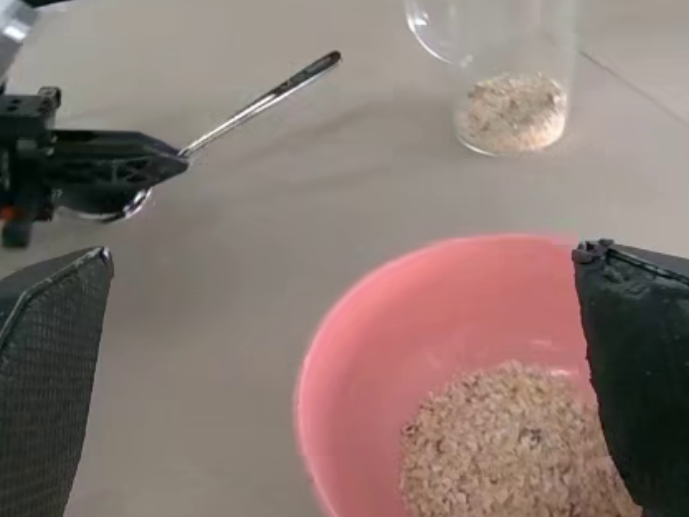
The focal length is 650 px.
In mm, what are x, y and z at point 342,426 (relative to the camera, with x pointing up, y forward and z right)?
(-53, 213, -1)

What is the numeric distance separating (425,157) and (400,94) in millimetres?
66

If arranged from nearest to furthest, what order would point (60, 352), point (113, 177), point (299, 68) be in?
point (60, 352)
point (113, 177)
point (299, 68)

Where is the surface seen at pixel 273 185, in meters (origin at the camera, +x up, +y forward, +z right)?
(0.039, 0.354, -0.039)

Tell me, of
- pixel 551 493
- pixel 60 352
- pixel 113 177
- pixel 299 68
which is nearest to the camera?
pixel 60 352

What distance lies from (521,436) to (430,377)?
1.51 inches

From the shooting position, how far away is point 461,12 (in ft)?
1.08

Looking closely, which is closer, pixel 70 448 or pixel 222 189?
pixel 70 448

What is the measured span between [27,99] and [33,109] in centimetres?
1.1

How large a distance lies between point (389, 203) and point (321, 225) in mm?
36

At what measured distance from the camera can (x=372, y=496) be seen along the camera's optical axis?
210 mm

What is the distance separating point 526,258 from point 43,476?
0.19 m

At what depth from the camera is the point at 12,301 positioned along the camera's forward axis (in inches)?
2.71

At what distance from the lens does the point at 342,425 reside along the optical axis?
0.698ft

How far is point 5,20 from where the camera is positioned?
0.890 ft

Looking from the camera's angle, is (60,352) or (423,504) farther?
(423,504)

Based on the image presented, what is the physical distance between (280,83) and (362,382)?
0.859 ft

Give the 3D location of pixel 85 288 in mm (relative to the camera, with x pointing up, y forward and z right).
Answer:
(-4, 85, -34)

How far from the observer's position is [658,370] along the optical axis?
8.0 cm

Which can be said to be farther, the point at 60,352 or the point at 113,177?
the point at 113,177

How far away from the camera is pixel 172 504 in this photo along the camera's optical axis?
0.23 m

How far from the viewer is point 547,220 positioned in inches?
12.11

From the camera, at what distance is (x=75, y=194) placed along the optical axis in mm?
304
